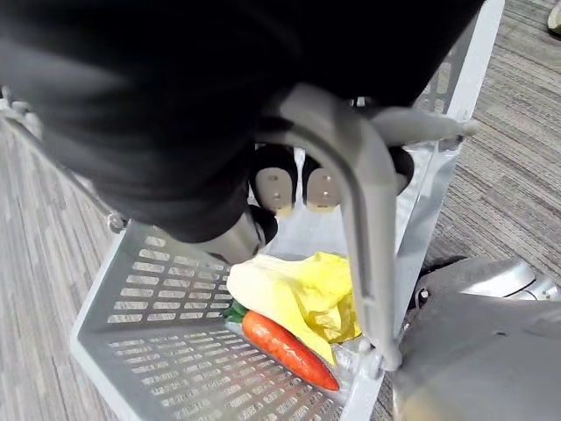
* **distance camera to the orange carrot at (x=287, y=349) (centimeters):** 34
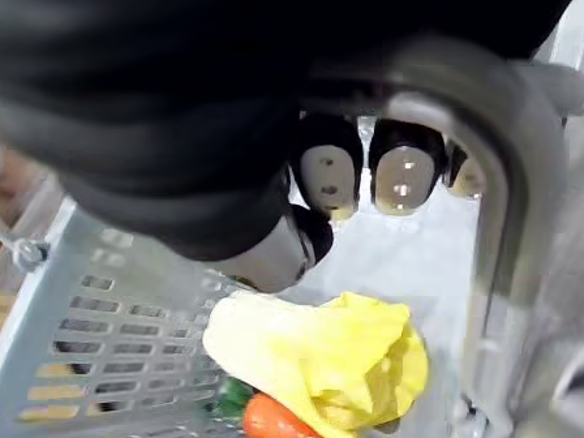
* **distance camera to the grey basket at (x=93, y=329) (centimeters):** 30
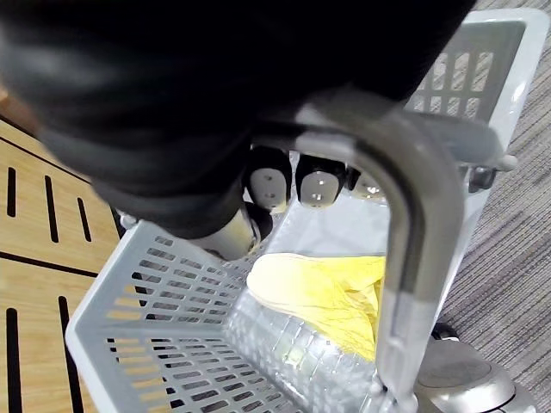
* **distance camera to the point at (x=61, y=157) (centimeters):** 6
